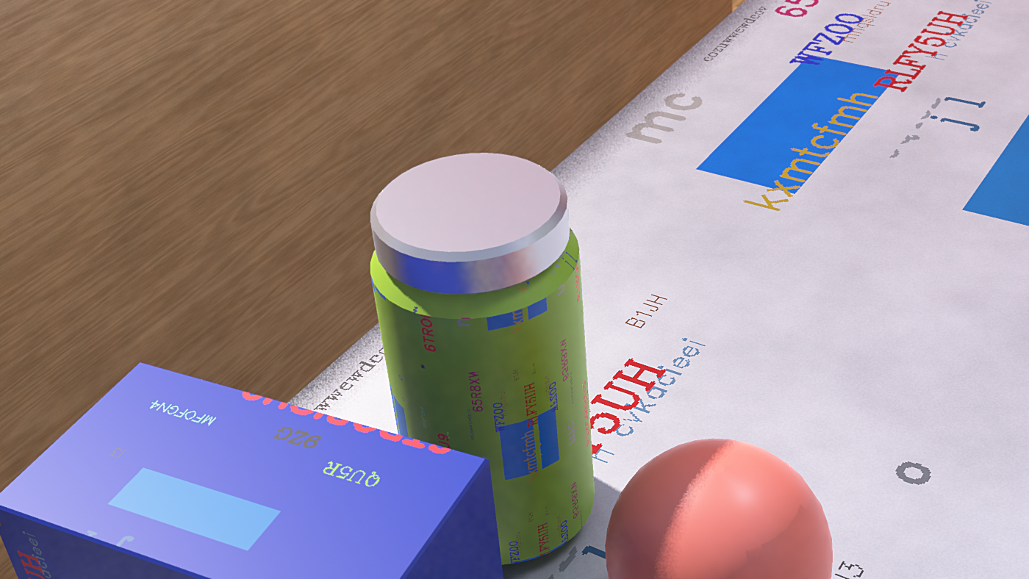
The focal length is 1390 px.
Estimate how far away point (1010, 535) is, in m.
0.454
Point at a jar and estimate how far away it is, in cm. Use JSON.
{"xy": [490, 334], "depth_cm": 39.8}
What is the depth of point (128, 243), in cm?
75.5
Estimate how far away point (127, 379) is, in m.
0.420
